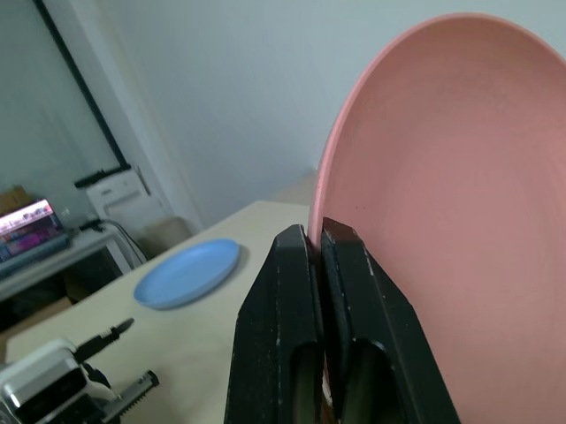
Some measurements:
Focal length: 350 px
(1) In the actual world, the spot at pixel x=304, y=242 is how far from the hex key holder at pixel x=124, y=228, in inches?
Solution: The camera can't see the hex key holder from here.
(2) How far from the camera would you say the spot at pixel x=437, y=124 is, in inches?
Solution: Depth: 5.4 inches.
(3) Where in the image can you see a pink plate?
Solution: x=459, y=176
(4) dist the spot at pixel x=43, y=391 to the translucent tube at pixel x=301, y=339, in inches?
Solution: I can't see the translucent tube here.
